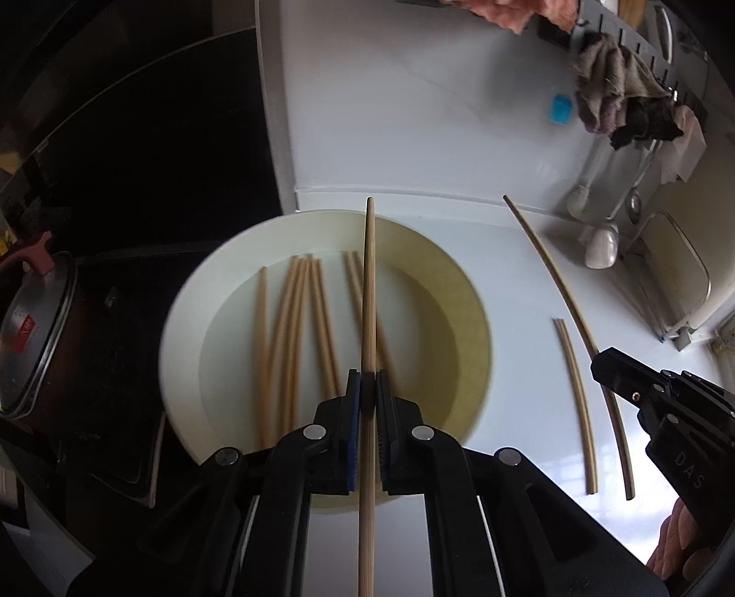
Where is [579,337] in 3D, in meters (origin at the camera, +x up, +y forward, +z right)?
(-0.042, 0.314, 0.299)

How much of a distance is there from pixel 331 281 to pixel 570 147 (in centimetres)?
42.6

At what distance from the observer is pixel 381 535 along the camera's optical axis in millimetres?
187

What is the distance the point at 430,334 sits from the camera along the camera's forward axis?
0.924 ft

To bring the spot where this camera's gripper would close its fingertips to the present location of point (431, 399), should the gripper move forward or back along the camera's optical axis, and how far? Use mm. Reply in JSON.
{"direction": "forward", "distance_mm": 112}

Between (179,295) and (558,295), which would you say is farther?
(558,295)

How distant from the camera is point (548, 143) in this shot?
0.311m

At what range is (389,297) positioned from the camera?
30.5 centimetres

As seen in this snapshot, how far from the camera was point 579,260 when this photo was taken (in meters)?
0.407

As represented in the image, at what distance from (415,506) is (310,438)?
200 mm

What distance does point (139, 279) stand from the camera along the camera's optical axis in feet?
1.113

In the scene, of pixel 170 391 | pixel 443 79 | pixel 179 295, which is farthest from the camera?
pixel 443 79

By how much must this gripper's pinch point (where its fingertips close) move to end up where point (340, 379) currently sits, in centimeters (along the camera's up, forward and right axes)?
(-3.0, 11.7, -2.4)

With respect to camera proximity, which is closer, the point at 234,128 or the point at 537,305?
the point at 234,128

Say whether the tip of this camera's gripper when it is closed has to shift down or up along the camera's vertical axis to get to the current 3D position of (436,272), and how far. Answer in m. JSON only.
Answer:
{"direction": "up", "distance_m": 0.072}

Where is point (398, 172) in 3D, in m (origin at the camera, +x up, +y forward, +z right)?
(0.200, 0.385, 0.046)

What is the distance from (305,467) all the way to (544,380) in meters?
0.314

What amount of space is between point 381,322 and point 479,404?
13.3 cm

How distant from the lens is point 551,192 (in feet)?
1.251

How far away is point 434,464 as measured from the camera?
0.064m

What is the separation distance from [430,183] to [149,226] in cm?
45.4

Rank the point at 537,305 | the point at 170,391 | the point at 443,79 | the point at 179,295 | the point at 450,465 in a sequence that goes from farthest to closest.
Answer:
1. the point at 537,305
2. the point at 443,79
3. the point at 179,295
4. the point at 170,391
5. the point at 450,465

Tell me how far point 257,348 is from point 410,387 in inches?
5.98

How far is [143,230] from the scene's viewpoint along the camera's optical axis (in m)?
0.343

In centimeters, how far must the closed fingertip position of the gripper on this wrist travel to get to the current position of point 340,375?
12.5

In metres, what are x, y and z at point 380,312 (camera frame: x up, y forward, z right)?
(-0.005, 0.295, 0.013)
